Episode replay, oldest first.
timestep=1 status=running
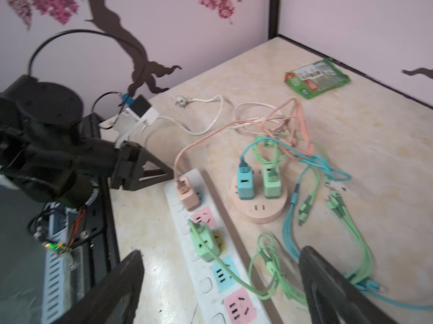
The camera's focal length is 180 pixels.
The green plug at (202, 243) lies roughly 17 centimeters from the fingertips.
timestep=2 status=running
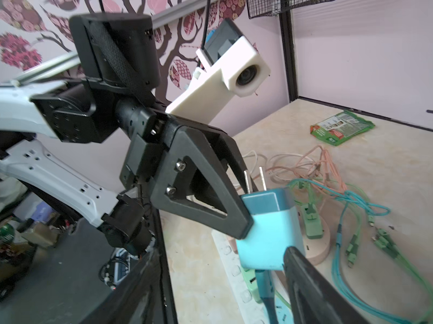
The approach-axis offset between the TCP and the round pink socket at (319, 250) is 15 centimeters.
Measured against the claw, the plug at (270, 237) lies right.
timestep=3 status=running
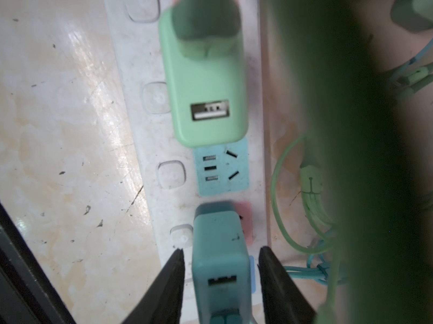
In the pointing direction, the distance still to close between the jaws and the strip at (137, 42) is 5 centimeters.
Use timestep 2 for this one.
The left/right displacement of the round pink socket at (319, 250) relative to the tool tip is 17 centimeters right.
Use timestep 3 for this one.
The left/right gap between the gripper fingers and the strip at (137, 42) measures 4 centimeters left.
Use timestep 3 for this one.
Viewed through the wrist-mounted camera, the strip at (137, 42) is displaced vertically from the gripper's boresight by 9 centimeters up.
